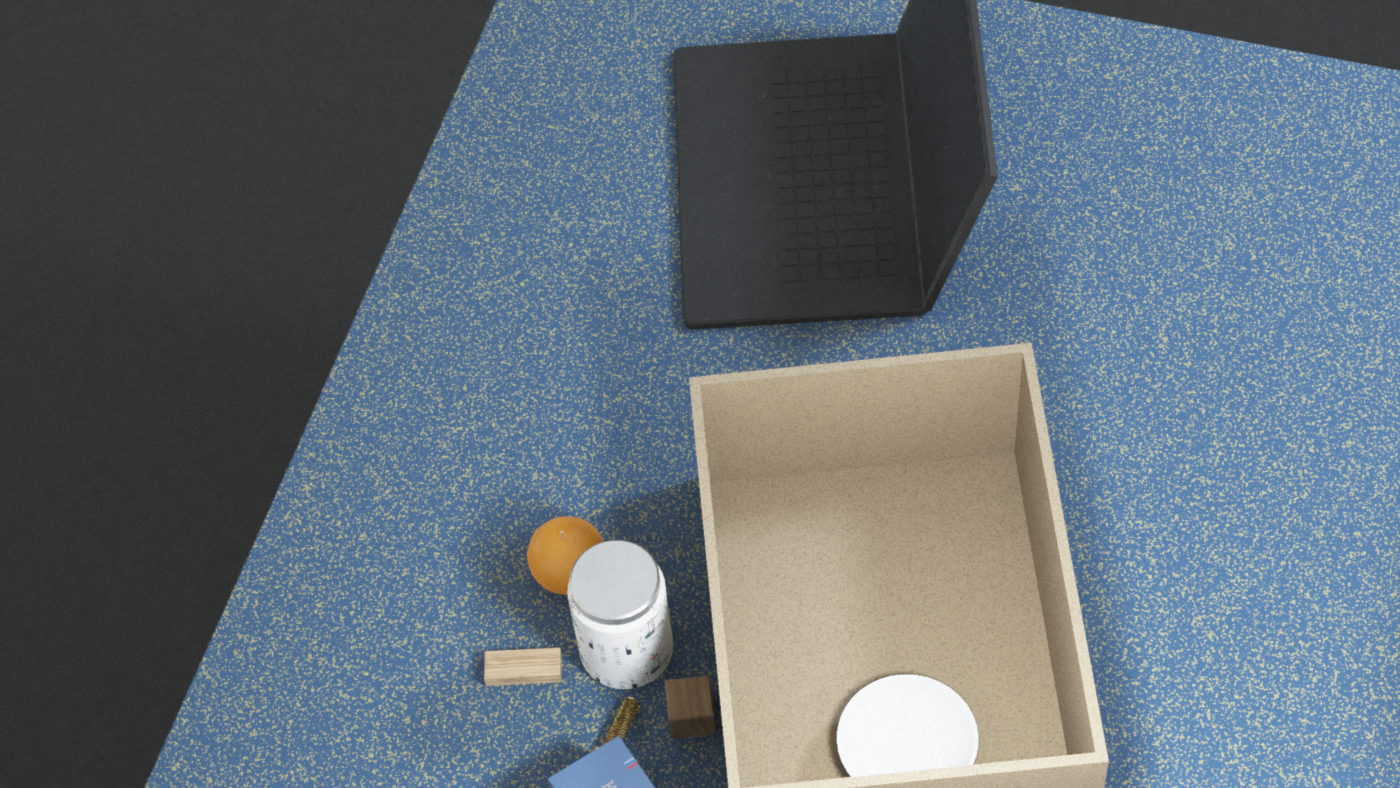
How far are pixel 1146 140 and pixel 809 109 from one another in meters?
0.338

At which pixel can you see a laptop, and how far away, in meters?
(831, 170), 2.572 meters

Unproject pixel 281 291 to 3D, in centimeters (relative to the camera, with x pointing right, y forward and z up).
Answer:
(-57.4, 355.1, 14.0)

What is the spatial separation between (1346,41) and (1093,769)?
6.275ft

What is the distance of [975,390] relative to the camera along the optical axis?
7.545 ft

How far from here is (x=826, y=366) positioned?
2.258 meters

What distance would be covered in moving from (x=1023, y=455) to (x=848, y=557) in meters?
0.182

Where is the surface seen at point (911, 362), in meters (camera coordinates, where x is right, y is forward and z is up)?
(0.184, 2.255, 0.027)

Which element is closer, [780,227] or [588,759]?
[588,759]

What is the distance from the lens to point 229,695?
2308 millimetres

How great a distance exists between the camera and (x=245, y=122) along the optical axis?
3.716m

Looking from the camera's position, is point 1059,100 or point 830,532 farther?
point 1059,100

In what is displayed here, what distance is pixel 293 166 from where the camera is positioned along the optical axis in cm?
366.8

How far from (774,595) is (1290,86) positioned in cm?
77.5

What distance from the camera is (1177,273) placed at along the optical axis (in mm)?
2496

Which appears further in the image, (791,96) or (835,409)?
(791,96)

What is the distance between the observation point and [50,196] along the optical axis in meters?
3.664

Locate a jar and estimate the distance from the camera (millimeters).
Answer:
(620, 614), 2180 millimeters

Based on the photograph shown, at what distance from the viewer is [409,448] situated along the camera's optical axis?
95.99 inches
